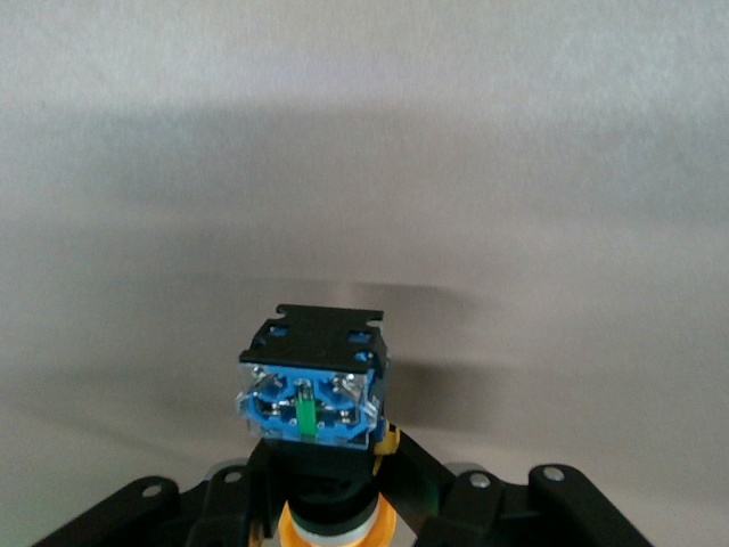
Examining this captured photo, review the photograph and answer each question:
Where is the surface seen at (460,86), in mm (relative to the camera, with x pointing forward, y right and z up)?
(133, 28, 57)

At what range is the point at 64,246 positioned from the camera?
171 mm

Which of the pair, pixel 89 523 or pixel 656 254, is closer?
pixel 89 523

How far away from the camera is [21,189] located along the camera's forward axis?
165mm

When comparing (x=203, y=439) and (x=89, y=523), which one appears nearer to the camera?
(x=89, y=523)

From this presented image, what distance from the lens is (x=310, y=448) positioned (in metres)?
0.112

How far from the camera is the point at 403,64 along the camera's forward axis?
13.3 cm

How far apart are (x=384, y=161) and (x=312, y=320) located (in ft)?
0.192

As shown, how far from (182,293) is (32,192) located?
67 mm

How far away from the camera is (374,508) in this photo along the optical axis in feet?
0.419

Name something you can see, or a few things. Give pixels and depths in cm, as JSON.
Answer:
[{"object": "button", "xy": [310, 393], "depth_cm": 10.3}]

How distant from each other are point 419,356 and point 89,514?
0.109 meters

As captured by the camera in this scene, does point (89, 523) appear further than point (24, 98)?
No

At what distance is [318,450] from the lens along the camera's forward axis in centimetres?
11.1

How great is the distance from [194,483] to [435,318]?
0.465ft

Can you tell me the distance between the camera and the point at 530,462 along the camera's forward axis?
17.5 cm

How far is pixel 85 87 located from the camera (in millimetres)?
148

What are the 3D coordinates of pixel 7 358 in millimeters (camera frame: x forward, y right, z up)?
(194, -160, -37)
